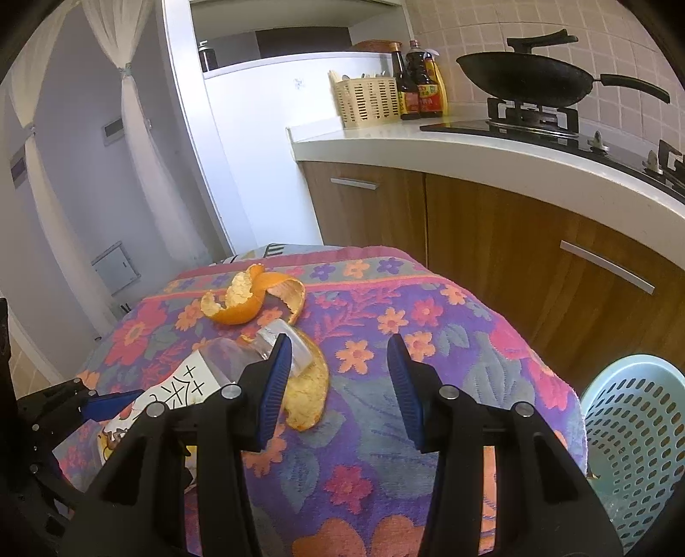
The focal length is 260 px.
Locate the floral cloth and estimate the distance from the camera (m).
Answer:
[428, 334], 0.194 m

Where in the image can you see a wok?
[526,79]

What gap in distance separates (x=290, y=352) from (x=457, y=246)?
13.88 inches

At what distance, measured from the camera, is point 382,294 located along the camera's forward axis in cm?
24.2

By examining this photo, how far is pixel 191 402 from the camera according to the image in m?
0.12

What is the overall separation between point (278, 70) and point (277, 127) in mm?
164

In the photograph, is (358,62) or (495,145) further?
(358,62)

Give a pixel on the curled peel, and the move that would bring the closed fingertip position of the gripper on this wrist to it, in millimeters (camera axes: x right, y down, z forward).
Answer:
(253, 295), offset (-85, -21, 112)

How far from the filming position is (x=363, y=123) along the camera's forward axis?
616mm

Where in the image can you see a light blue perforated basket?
(633, 436)

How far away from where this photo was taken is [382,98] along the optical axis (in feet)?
1.99

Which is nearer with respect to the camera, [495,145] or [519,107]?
[495,145]

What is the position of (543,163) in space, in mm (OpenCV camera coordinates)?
(214, -122, 198)

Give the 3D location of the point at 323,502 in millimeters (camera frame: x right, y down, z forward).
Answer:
(-10, 129, 111)

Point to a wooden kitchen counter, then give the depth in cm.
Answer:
(513, 223), 28.2 cm

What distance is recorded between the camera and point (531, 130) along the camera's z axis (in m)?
0.33

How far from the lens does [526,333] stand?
1.111ft

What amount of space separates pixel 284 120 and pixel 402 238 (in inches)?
16.76

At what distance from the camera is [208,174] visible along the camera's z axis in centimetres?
51.9

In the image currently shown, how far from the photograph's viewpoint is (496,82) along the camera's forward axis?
1.081ft

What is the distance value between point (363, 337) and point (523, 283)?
0.865 ft

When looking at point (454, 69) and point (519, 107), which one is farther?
point (454, 69)
